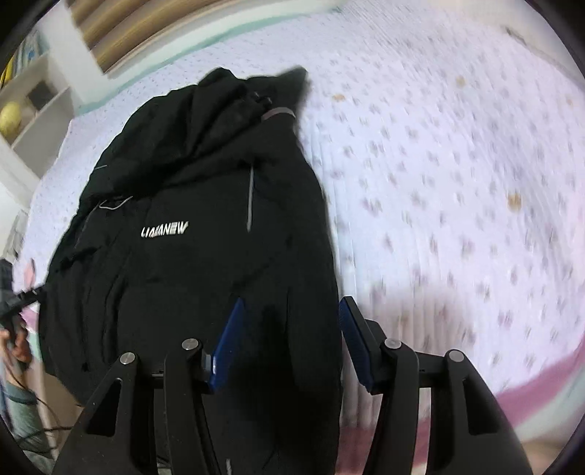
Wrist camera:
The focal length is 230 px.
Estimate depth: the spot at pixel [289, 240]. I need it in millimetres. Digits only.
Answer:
171
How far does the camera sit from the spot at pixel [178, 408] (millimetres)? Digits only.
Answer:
45
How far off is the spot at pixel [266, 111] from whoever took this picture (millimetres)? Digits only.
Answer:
243
